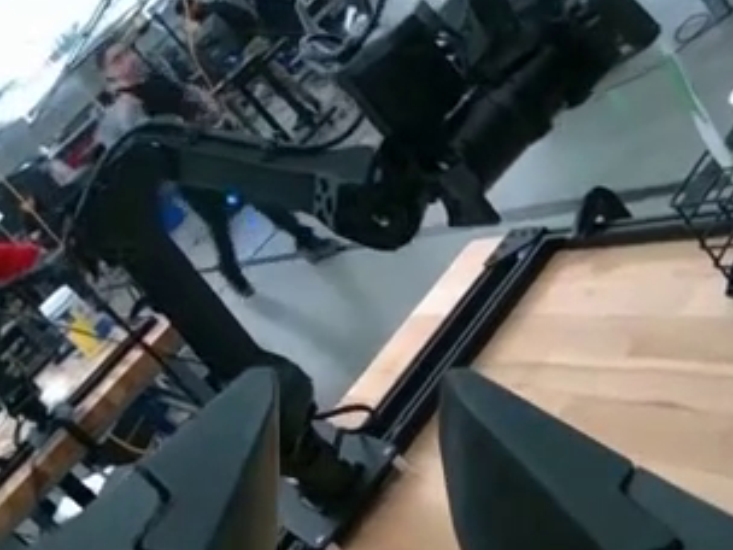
pixel (637, 114) distance from viewpoint: 3.20 m
d(pixel (314, 343), pixel (587, 90)): 3.17 m
pixel (512, 208) camera range: 3.33 m
pixel (338, 365) z distance from camera: 3.31 m
